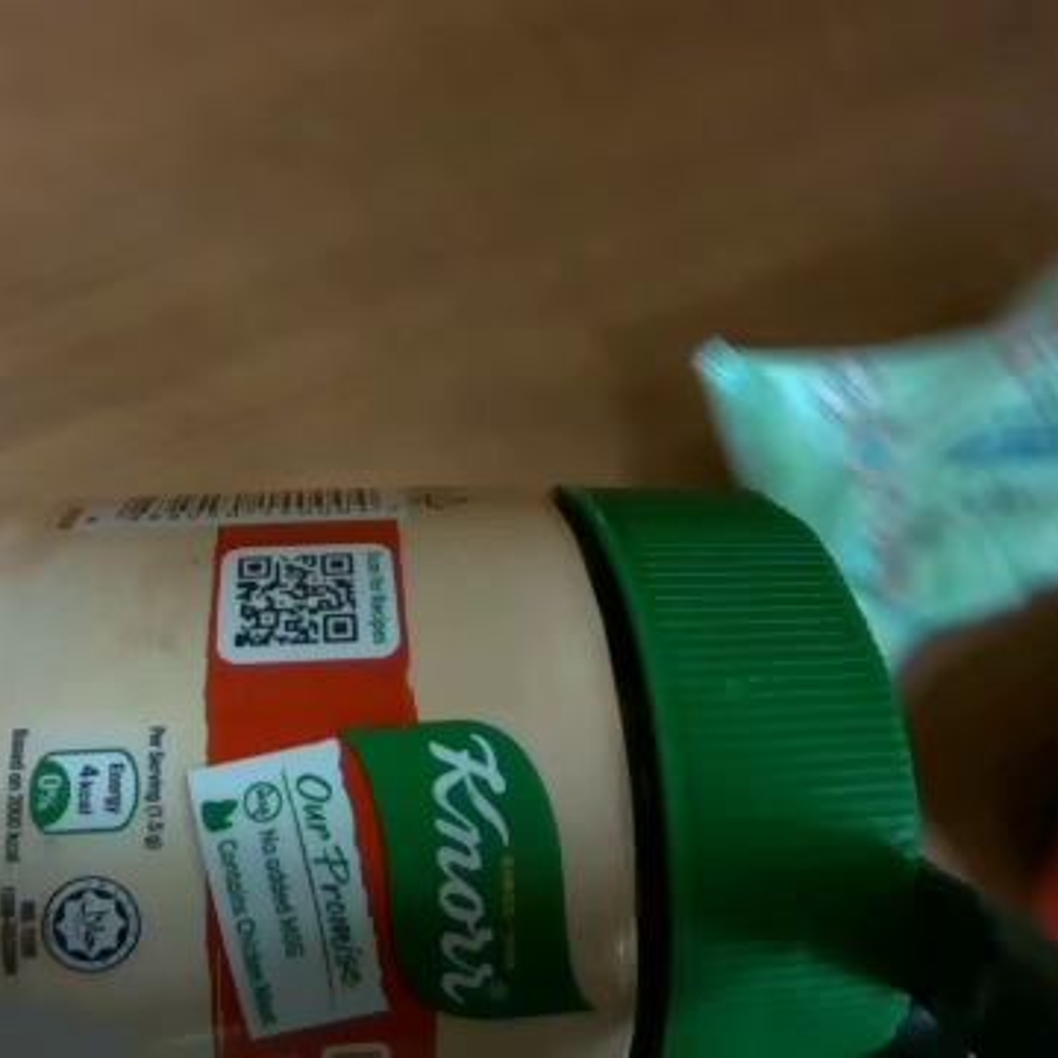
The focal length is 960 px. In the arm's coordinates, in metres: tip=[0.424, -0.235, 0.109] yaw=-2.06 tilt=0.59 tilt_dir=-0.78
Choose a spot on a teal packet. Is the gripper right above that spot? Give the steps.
Teal packet: at (971, 454)
Where the gripper would land: (409, 875)
Error right in the picture ~ 0.169 m
Error up in the picture ~ 0.074 m
Picture right, in the arm's axes = (cos(yaw), sin(yaw)) = (cos(-2.06), sin(-2.06)) = (-0.470, -0.883)
Picture up, in the arm's axes = (-sin(yaw), cos(yaw)) = (0.883, -0.470)
Move = error right * picture right + error up * picture up = 0.169 * (-0.470, -0.883) + 0.074 * (0.883, -0.470) = (-0.014, -0.184) m
New position = tip + move = (0.424, -0.235) + (-0.014, -0.184) = (0.410, -0.419) m
Distance to move = sqrt((-0.014)**2 + (-0.184)**2) = 0.185 m
Lined up (within 0.02 m)? 0.185 >= 0.02, so no
